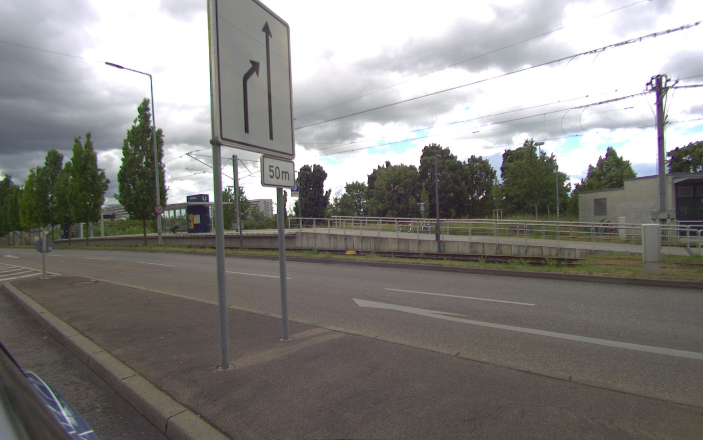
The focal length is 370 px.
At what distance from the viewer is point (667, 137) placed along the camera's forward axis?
18.8 meters

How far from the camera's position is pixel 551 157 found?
29.9m

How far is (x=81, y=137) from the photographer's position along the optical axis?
32.7 meters

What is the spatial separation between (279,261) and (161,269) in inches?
169

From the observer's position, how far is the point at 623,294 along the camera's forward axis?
22.7 feet

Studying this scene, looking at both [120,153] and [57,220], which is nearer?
[120,153]

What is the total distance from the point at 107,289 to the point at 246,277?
3.38 meters

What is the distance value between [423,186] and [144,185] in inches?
1033

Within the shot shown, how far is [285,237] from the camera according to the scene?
78.3ft

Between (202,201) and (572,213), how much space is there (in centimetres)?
3606

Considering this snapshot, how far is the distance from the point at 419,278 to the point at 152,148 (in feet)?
78.4

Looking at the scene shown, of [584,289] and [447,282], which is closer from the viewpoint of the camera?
[584,289]

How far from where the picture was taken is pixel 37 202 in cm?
3833

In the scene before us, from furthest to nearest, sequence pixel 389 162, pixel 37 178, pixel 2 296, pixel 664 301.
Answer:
1. pixel 389 162
2. pixel 37 178
3. pixel 2 296
4. pixel 664 301

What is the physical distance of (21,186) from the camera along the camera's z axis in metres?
50.1

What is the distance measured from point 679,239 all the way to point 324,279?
40.9 feet

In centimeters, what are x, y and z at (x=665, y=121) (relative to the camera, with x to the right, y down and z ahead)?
(1554, -457, 1778)

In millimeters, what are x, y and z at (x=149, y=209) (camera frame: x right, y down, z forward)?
(-13659, -622, 25455)

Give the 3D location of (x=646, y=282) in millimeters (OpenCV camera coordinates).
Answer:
(6506, 1338, 7921)

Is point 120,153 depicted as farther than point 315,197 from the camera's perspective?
No

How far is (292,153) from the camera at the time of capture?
171 inches

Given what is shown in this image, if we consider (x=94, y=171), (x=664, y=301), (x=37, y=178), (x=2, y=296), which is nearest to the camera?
(x=664, y=301)

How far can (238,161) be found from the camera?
31.5 meters
